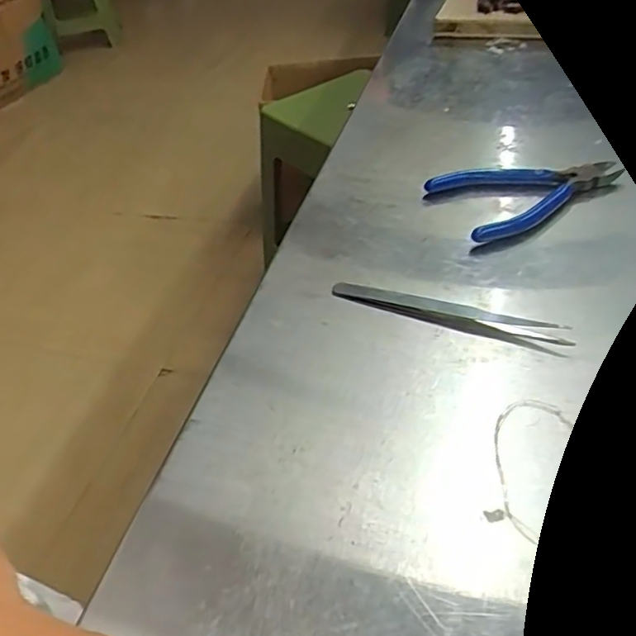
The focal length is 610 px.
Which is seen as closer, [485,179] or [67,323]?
[485,179]

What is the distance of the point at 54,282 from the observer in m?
1.634

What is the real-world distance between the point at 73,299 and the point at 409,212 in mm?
1345

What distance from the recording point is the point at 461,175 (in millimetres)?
423

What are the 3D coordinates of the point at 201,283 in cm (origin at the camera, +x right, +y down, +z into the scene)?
(-27.5, -8.1, 143.8)

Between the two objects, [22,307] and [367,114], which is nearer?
[367,114]

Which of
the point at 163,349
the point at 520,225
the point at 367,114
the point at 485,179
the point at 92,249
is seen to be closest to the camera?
the point at 520,225

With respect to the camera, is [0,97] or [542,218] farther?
[0,97]

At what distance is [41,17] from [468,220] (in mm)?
2520

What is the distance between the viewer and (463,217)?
1.322 ft

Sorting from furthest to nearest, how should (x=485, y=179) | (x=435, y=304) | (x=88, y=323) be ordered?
(x=88, y=323)
(x=485, y=179)
(x=435, y=304)

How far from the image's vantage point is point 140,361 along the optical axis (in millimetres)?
1349

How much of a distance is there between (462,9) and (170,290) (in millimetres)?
1031

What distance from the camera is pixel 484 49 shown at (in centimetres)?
62.0

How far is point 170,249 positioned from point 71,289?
0.276m

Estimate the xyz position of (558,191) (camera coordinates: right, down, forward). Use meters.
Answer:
(0.156, -0.082, 0.395)

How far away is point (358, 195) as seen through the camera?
0.429 m

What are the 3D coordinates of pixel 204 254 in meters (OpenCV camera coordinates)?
(-0.280, -0.156, 1.508)

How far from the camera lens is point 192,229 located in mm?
1634

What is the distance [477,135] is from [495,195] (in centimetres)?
10.8

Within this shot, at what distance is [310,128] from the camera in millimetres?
1052

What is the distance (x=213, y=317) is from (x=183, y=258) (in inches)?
12.26

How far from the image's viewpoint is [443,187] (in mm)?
422
